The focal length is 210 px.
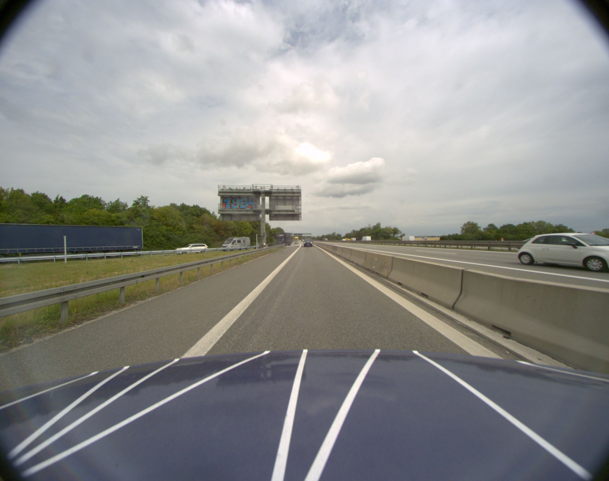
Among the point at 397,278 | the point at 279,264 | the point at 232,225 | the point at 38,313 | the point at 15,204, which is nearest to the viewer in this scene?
the point at 38,313

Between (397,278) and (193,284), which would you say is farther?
(193,284)

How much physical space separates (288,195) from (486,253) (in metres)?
29.5

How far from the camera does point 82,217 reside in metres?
32.5

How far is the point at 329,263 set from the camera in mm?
14480

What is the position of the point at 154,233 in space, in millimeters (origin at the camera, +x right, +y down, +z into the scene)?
(-25260, -1631, 35732)

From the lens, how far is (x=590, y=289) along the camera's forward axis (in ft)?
20.1

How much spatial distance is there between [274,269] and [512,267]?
12.1 meters

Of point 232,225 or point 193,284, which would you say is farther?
point 232,225

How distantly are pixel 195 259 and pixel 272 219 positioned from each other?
58.3ft

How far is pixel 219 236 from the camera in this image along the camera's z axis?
160 feet

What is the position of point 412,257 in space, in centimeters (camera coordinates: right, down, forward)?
(860, 114, 1714)

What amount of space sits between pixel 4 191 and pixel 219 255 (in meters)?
31.1

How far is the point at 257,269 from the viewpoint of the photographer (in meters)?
12.7

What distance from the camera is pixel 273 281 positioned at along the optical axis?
858 centimetres

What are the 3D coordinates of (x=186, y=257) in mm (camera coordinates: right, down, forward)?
(-13142, 1641, 23509)

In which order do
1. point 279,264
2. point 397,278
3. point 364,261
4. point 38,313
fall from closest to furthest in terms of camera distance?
point 38,313 → point 397,278 → point 364,261 → point 279,264

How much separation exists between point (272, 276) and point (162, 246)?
1391 inches

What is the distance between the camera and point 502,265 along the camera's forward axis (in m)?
11.4

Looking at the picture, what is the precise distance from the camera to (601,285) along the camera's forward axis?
6.53 meters

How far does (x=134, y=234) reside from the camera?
91.9 feet

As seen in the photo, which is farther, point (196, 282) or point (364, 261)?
point (364, 261)

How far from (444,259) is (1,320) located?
719 inches
